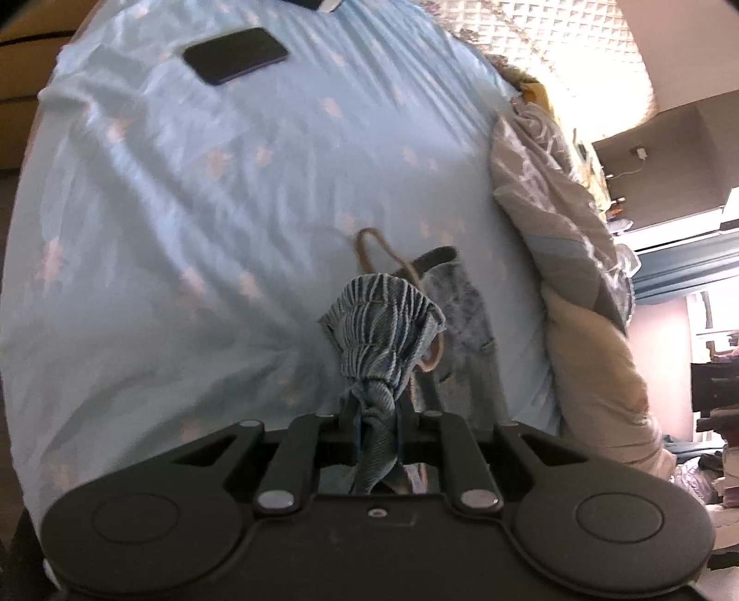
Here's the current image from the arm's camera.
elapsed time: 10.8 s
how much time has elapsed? 10.8 seconds have elapsed.
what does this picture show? a robot gripper holding a bunched-up piece of denim-like clothing above a light blue bedsheet.
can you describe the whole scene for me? a black gripper is pinching some grey-blue denim-looking clothing over a bed with a light blue patterned sheet. a dark phone lies farther up the bed, and rumpled bedding and pillow-like things are bunched along the right side. beyond the bed there's a bright window area with blue curtains.
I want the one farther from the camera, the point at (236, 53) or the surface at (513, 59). the surface at (513, 59)
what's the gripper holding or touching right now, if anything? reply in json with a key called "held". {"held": "grey-blue denim-like clothing"}
